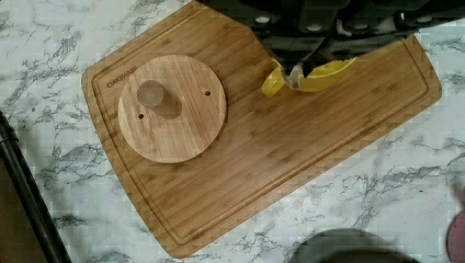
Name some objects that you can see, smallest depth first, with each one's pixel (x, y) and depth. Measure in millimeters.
- round wooden lid: [171, 109]; 399 mm
- wooden cutting board: [267, 148]; 432 mm

